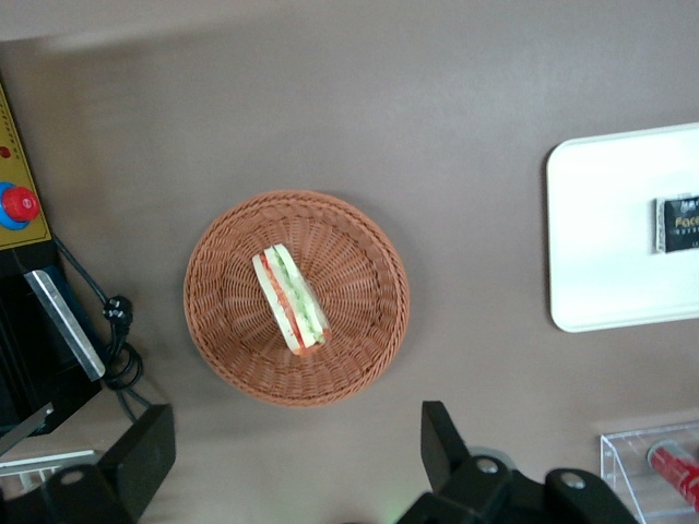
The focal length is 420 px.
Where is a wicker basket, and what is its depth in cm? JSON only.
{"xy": [360, 340], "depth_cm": 60.0}
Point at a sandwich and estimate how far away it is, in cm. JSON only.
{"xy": [291, 297], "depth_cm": 51.2}
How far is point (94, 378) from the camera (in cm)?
52.5
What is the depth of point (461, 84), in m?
0.537
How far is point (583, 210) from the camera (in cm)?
57.0
